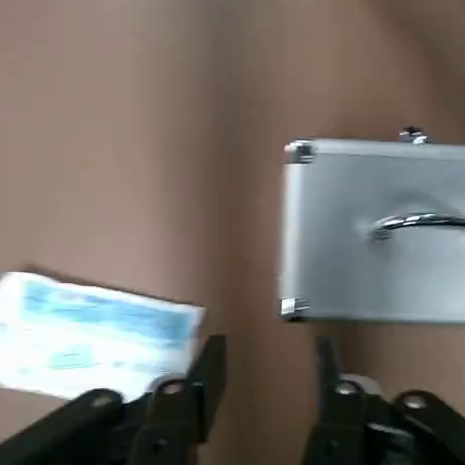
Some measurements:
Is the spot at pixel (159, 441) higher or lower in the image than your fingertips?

In the image, the spot at pixel (159, 441) appears lower than the fingertips.

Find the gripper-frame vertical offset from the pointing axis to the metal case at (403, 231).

It's 0.024 meters up in the gripper's frame.

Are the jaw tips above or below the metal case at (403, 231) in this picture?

In the picture, the jaw tips are below the metal case at (403, 231).

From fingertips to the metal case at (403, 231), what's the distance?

That's about 0.213 meters.

